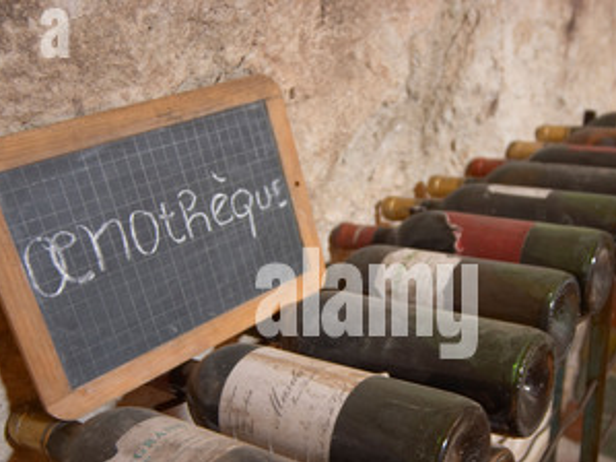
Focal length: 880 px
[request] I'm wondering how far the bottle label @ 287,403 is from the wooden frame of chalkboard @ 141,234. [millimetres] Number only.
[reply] 181
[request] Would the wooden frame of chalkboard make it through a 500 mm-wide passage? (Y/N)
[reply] Y
